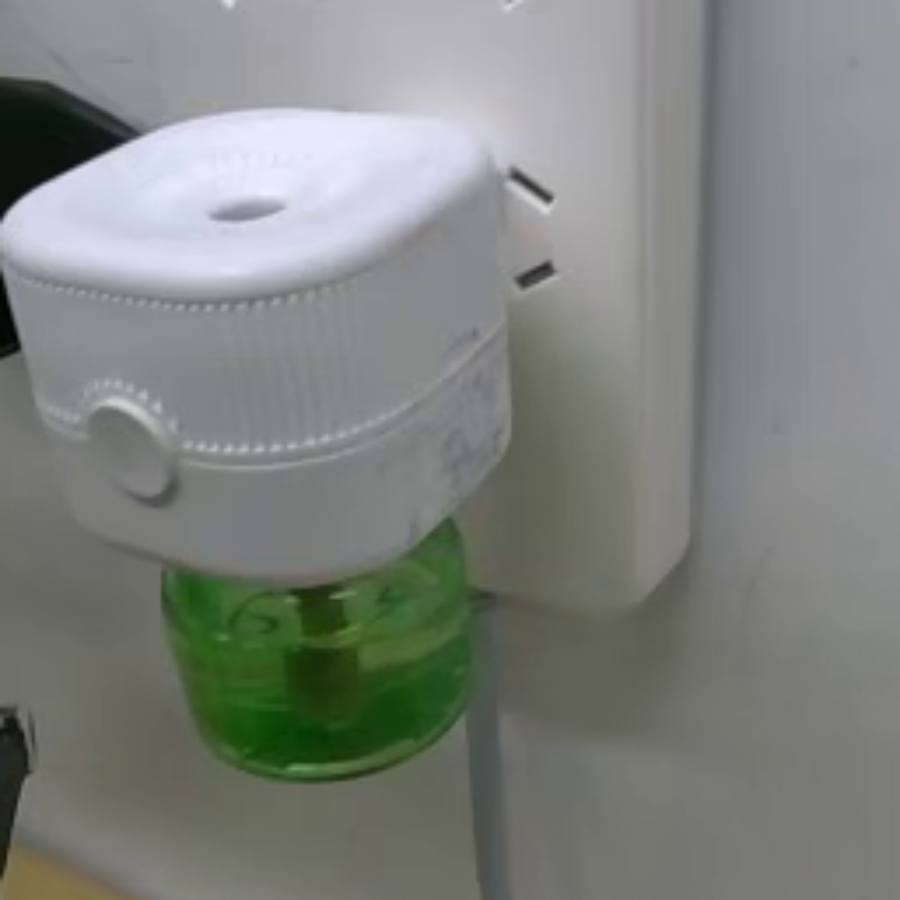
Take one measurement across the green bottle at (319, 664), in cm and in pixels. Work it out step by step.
Actual size ≈ 4.2 cm
Edges: (188, 688), (471, 637)
Apparent size = √((471 − 188)² + (688 − 637)²) = 288 px
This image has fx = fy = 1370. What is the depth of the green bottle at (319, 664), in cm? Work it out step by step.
Distance from the camera = focal length × actual size ÷ apparent size = 1370 × 4.2 ÷ 288 = 20.0 cm
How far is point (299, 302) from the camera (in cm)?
15.0
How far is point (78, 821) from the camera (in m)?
0.410
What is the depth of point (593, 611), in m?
0.244
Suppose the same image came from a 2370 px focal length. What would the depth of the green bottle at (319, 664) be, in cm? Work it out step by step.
Distance from the camera = focal length × actual size ÷ apparent size = 2370 × 4.2 ÷ 288 = 34.6 cm
